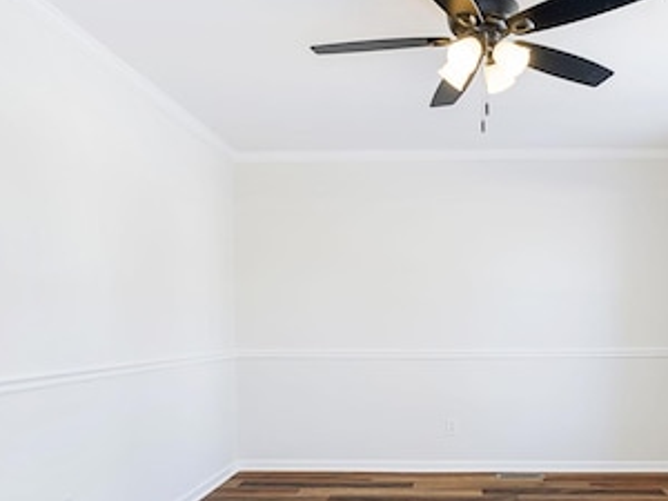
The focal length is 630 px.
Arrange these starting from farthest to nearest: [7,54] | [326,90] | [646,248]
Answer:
1. [646,248]
2. [326,90]
3. [7,54]

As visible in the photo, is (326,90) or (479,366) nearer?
(326,90)

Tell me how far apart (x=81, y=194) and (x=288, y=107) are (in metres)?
1.32

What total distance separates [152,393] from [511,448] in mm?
2524

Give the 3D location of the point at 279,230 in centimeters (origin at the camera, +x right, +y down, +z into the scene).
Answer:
(-37, -13, 504)

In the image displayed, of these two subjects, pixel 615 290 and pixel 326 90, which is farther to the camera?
pixel 615 290

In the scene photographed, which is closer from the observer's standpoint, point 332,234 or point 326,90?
point 326,90

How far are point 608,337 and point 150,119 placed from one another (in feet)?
11.0

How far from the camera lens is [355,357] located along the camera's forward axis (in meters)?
4.82

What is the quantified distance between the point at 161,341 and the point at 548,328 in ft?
8.68

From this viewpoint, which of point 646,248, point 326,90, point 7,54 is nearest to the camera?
point 7,54

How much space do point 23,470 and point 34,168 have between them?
1185 millimetres

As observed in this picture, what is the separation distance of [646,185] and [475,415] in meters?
2.18

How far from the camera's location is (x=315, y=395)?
487 centimetres

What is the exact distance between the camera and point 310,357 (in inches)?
193

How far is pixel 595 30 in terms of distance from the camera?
265cm

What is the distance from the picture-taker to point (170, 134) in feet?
13.5

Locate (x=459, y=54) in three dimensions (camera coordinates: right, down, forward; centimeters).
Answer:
(47, -71, 233)

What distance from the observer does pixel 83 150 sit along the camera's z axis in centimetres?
321

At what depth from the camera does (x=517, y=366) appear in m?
4.54

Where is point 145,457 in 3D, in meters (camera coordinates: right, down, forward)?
(-0.98, 1.13, 3.60)

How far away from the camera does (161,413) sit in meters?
3.80

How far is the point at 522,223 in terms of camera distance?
4.64 meters
